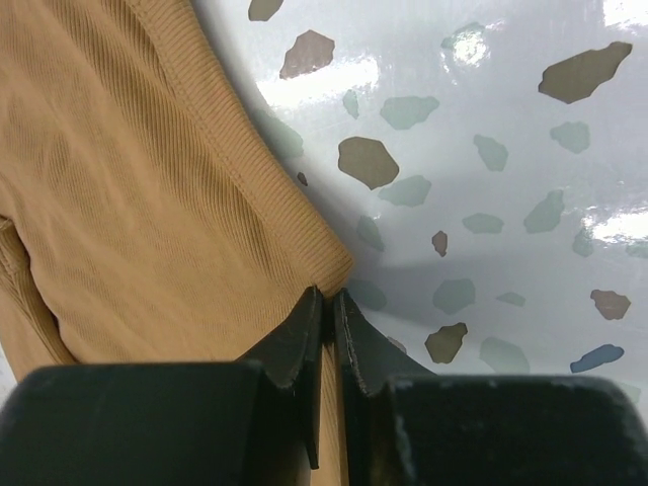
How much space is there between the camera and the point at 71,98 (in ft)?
0.547

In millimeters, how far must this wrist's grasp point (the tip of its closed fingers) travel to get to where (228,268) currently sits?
46

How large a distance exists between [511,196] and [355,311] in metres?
0.057

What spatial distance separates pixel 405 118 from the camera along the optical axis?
0.395 feet

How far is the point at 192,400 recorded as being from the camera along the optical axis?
0.104ft

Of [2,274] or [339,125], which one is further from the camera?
[2,274]

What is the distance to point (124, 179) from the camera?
0.171 m

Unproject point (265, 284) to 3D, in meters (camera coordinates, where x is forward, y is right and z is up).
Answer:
(0.160, -0.027, -0.014)

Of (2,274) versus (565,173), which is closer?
(565,173)

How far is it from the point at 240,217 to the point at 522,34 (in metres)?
0.107

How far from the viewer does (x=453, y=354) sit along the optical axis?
14.5cm

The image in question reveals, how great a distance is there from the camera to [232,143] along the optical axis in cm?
14.0

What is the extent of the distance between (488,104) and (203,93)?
0.093 meters

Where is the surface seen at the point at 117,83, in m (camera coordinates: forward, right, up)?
(0.152, -0.083, 0.064)

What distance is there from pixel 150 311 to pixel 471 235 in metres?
0.159

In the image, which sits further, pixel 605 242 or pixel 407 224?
pixel 407 224

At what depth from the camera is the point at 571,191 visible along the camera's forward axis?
10.9cm

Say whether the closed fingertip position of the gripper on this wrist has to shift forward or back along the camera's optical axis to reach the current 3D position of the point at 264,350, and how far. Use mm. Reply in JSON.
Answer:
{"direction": "back", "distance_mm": 63}

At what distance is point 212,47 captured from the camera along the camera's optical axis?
13.7 centimetres

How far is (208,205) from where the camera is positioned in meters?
0.155

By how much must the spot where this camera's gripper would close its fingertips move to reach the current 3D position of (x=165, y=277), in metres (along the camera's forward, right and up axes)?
(0.035, -0.076, 0.005)

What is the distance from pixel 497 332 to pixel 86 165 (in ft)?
0.609

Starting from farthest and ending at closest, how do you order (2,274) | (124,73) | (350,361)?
(2,274), (124,73), (350,361)

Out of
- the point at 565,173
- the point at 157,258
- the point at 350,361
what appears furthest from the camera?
the point at 157,258

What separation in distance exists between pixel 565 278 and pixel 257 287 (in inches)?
4.32

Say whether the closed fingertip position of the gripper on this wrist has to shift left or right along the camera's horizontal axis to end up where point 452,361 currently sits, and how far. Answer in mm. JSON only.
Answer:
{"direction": "right", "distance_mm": 46}

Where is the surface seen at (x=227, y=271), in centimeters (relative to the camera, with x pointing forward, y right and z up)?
(16.7, -4.4, -0.9)
